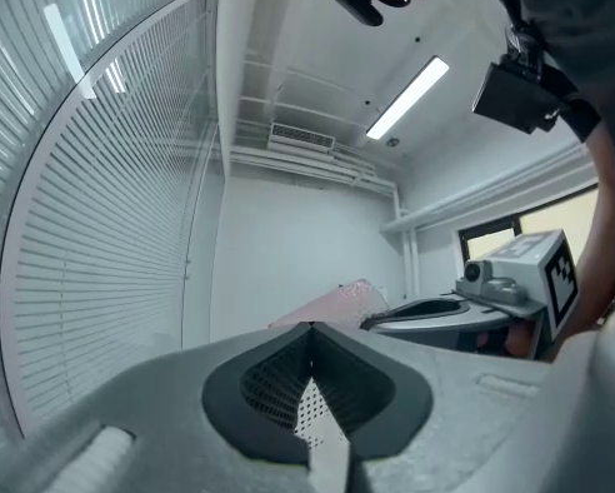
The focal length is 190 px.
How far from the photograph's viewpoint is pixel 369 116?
230.9 centimetres

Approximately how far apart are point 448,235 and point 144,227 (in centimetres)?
342.9

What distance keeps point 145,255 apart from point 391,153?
11.688 ft

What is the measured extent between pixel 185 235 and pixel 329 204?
2331 millimetres

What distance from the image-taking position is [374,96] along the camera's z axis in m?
1.98

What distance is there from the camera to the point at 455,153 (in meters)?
2.18

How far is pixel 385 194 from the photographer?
10.480 ft

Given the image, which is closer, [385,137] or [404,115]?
[404,115]

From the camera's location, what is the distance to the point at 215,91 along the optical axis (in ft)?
3.47

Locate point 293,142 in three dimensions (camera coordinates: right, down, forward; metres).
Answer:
(-0.200, -1.372, 2.265)

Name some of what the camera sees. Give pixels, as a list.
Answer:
- cup [335, 298]

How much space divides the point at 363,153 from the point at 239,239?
7.798 feet

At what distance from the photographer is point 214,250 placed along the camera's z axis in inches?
88.28

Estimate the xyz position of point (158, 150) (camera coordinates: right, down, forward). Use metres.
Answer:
(-0.626, -0.385, 0.613)

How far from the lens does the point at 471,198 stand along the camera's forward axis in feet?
6.02

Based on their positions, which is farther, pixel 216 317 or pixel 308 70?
pixel 216 317

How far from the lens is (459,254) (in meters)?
2.41

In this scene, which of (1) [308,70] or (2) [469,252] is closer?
(1) [308,70]
